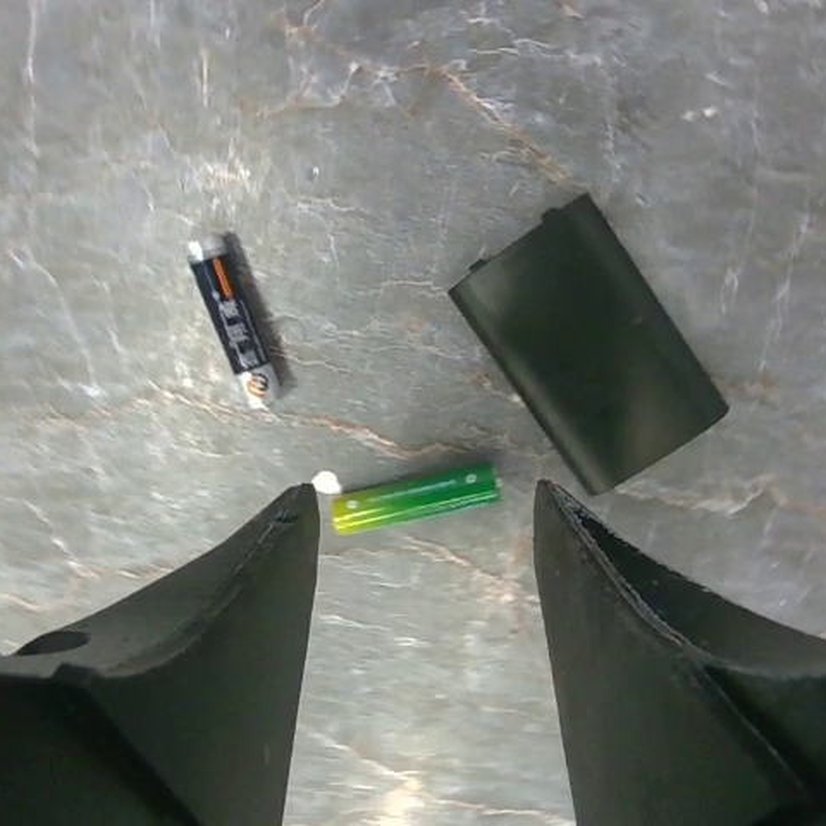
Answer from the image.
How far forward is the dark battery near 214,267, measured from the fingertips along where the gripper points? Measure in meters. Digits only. 0.056
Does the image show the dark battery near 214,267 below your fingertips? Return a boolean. False
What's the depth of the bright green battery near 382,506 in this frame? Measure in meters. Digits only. 0.188
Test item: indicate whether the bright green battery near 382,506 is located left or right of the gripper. left
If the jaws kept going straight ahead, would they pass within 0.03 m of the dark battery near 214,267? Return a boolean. False
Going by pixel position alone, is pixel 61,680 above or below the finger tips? Below
